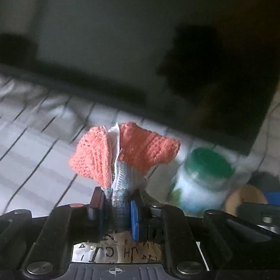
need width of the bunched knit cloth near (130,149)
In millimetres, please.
around 36 millimetres
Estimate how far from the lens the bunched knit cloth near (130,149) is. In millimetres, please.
around 154 millimetres
